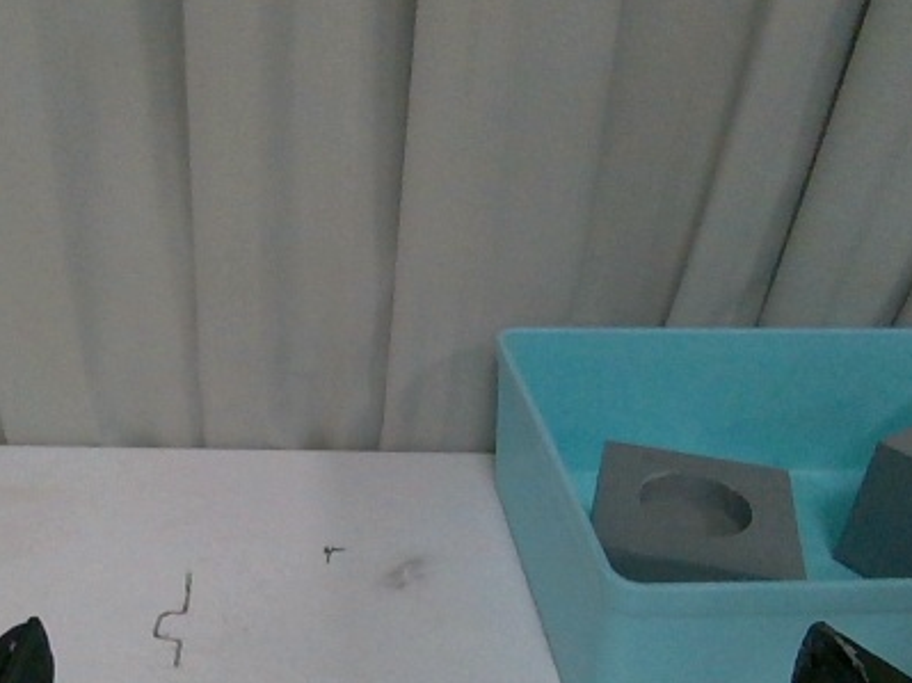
[request] To center the gripper on the blue box at (686, 665), go left or right?
[reply] right
[request] Project the fingertip-to-blue box at (686, 665) vector onto the approach axis: how long is it, in millimetres?
[reply] 202
